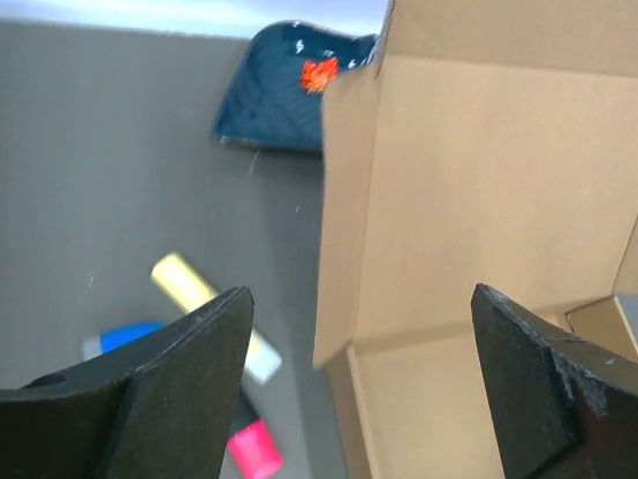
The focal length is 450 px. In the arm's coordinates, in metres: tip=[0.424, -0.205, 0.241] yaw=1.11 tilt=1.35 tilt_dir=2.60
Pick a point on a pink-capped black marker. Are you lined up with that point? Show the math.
Pink-capped black marker: pixel (252, 447)
Where the gripper would land, going straight down: (265, 390)
Error right in the image ≈ -0.007 m
Error up in the image ≈ -0.039 m
Image right, in the arm's axes = (cos(yaw), sin(yaw)) = (cos(1.11), sin(1.11)) = (0.445, 0.896)
Image up, in the arm's axes = (-sin(yaw), cos(yaw)) = (-0.896, 0.445)
Move = error right * image right + error up * image up = -0.007 * (0.445, 0.896) + (-0.039) * (-0.896, 0.445) = (0.032, -0.024) m
Target = tip + move = (0.424, -0.205) + (0.032, -0.024) = (0.456, -0.229) m
Distance to move = sqrt(0.032^2 + (-0.024)^2) = 0.040 m
Lined up (within 0.02 m)? 0.040 >= 0.02, so no
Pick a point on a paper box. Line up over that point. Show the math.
Paper box: pixel (524, 144)
Where the gripper would land, going straight down: (265, 390)
Error right in the image ≈ 0.131 m
Error up in the image ≈ 0.140 m
Image right, in the arm's axes = (cos(yaw), sin(yaw)) = (cos(1.11), sin(1.11)) = (0.445, 0.896)
Image up, in the arm's axes = (-sin(yaw), cos(yaw)) = (-0.896, 0.445)
Move = error right * image right + error up * image up = 0.131 * (0.445, 0.896) + 0.140 * (-0.896, 0.445) = (-0.067, 0.180) m
Target = tip + move = (0.424, -0.205) + (-0.067, 0.180) = (0.357, -0.025) m
Distance to move = sqrt((-0.067)^2 + 0.180^2) = 0.192 m
Already lined up (within 0.02 m)? 0.192 >= 0.02, so no
